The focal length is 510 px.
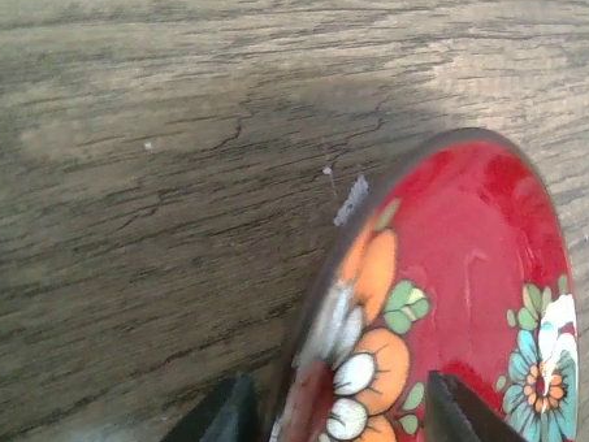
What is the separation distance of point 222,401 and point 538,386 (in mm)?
135

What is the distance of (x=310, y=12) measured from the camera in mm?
136

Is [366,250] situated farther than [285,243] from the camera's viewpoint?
No

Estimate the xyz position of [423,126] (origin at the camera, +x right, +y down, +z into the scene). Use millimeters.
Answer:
(41, -30, 158)

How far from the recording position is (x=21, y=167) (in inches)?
4.08

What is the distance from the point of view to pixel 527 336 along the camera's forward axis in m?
0.166

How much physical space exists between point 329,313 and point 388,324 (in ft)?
0.092

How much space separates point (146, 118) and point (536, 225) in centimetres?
11.9

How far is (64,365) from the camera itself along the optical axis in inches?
4.29

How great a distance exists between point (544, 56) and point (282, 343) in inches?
5.86

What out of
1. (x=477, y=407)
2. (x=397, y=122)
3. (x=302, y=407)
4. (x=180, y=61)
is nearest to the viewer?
(x=477, y=407)

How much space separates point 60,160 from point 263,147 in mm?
46

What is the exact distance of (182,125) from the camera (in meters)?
0.119

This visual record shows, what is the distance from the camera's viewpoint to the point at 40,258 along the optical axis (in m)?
0.106

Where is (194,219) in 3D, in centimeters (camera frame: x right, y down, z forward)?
(-2.3, 0.0, 12.2)

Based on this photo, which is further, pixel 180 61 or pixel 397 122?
pixel 397 122

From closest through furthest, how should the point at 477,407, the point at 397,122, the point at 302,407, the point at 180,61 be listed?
the point at 477,407
the point at 302,407
the point at 180,61
the point at 397,122

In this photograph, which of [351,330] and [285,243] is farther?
[285,243]

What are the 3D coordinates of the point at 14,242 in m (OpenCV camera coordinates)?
(-0.054, 0.004, 0.104)

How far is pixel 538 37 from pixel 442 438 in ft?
0.544

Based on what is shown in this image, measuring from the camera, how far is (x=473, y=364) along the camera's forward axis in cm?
15.0

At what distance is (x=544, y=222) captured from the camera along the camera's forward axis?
0.156 metres

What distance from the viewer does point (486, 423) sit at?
6.8 centimetres
